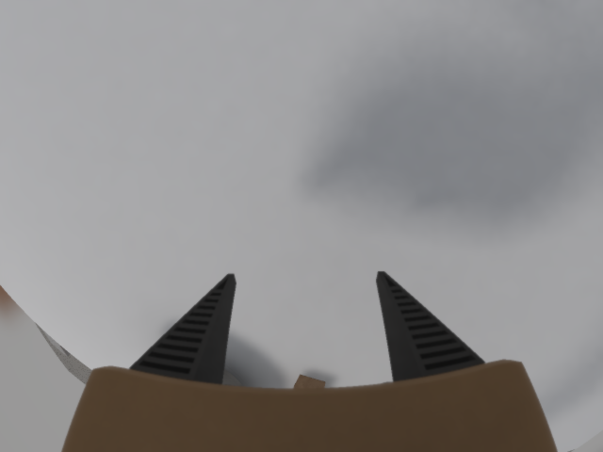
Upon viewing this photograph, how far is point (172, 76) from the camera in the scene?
124 mm

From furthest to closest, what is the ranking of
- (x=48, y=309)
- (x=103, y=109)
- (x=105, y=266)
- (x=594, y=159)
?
(x=48, y=309), (x=105, y=266), (x=103, y=109), (x=594, y=159)

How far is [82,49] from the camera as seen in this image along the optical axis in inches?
4.86

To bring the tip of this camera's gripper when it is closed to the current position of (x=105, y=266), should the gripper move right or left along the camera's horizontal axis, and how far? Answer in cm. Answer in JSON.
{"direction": "left", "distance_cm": 19.2}

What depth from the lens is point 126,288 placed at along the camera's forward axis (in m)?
0.218

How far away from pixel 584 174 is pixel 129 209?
0.299 m

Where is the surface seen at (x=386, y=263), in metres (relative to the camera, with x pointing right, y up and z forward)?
(0.047, -0.021, 0.146)

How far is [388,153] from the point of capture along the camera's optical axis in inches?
4.74

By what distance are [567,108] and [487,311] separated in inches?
5.24

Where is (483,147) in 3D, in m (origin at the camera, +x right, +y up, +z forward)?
(0.088, 0.038, 0.107)

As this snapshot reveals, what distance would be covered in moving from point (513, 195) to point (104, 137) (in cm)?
25.9

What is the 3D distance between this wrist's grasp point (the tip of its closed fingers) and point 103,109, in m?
0.176

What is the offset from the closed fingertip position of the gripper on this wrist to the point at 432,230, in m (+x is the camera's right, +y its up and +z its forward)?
(0.067, 0.020, 0.019)

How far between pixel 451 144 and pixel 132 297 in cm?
28.0

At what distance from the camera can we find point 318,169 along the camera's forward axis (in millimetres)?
131

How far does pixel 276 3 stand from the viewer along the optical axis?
0.098 m

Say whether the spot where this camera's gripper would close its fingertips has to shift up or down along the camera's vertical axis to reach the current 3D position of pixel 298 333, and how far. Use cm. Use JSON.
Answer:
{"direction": "down", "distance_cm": 5.6}

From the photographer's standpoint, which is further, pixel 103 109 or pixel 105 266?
pixel 105 266

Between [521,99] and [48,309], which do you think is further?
[48,309]

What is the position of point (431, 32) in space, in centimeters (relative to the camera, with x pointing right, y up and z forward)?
(5.8, 8.6, 9.0)

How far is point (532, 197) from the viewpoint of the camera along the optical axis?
109mm

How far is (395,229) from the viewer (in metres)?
0.136

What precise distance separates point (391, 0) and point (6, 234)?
63.9 cm

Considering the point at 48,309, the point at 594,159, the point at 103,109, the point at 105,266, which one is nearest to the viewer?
the point at 594,159

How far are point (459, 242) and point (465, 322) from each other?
6.5 centimetres

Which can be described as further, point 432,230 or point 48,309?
point 48,309

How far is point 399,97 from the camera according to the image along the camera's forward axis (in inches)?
4.25
